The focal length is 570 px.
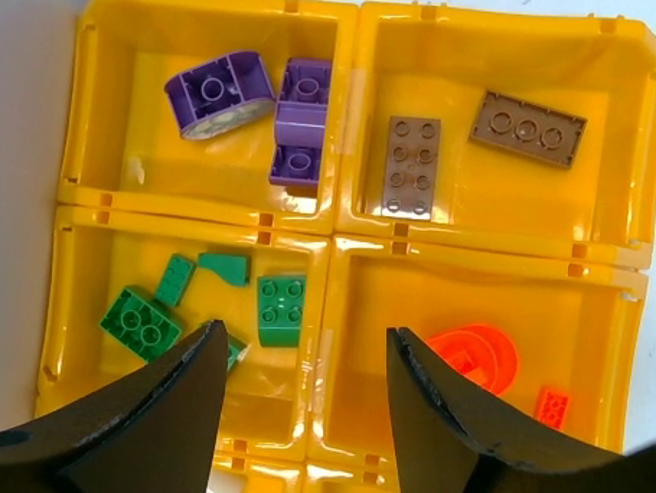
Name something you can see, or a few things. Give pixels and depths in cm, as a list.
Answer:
- tray (214, 28): 32.2 cm

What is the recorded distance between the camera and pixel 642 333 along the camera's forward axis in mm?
352

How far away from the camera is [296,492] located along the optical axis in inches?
11.47

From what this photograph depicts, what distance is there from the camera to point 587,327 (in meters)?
0.340

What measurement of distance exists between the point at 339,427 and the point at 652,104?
0.810ft

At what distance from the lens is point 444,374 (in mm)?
107

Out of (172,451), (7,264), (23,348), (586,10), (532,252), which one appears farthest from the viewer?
(586,10)

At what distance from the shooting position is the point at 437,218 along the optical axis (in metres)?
0.359

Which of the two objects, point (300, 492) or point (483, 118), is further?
point (483, 118)

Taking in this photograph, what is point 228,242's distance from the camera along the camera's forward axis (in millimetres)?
296

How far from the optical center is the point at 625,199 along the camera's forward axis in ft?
1.032

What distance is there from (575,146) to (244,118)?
0.203m

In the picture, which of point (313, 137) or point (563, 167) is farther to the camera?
point (563, 167)

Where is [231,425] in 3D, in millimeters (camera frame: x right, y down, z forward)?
(-53, 98, 305)

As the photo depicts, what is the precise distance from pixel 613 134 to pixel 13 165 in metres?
0.346

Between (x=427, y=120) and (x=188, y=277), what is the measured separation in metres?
0.183

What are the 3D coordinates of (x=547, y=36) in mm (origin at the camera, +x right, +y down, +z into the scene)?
(110, -105, 286)

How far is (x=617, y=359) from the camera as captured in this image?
31.1cm
